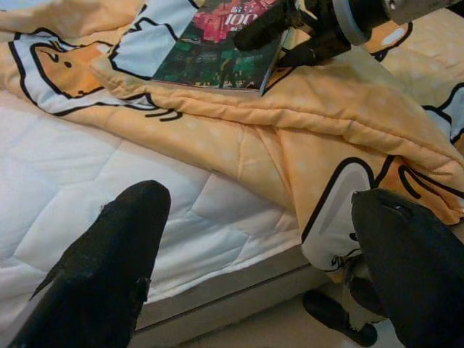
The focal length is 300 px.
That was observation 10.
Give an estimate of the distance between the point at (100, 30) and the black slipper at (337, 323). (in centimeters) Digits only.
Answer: 78.9
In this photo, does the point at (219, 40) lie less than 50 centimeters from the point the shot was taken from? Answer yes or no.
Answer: yes
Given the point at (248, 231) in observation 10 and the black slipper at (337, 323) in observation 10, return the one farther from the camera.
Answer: black slipper at (337, 323) in observation 10
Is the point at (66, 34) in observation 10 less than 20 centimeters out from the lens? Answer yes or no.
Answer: no
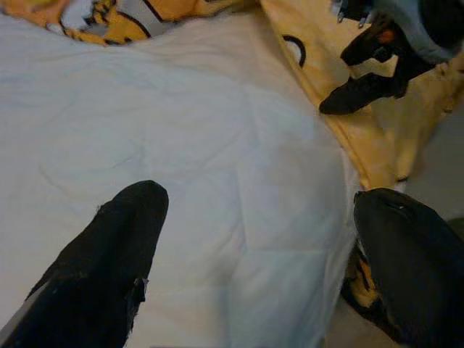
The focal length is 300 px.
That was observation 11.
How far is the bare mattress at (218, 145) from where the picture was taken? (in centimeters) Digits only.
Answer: 31.4
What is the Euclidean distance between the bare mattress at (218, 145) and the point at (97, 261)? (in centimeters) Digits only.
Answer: 25.8
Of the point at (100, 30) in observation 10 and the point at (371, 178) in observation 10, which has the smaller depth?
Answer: point at (371, 178) in observation 10
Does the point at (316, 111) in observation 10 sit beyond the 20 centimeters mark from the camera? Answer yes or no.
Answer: yes
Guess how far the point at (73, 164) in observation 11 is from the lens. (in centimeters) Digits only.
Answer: 31.7
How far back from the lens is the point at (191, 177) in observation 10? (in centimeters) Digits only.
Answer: 31.1
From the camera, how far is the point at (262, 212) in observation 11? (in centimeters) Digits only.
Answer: 27.7
